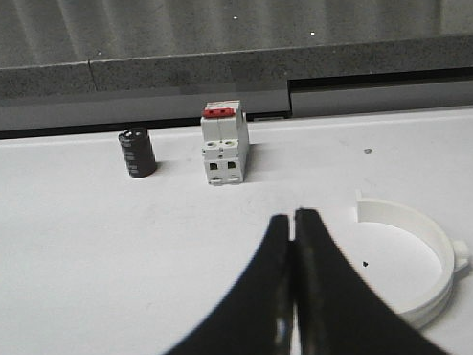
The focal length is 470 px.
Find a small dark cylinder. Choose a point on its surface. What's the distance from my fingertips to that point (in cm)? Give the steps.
Where the fingertips would meet: pixel (302, 249), depth ≈ 11.7 cm
Small dark cylinder: pixel (138, 154), depth ≈ 48.7 cm
Forward = object depth − fingertip depth = 48.7 − 11.7 = 37.0 cm
Right of the fingertips ≈ -15.9 cm
Down from the fingertips ≈ 0.5 cm
Total distance = √(forward² + right² + down²) = √(37.0² + (-15.9)² + 0.5²) = 40.3 cm
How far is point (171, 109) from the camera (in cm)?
59.2
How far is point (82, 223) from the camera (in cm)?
43.9
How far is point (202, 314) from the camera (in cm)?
33.1
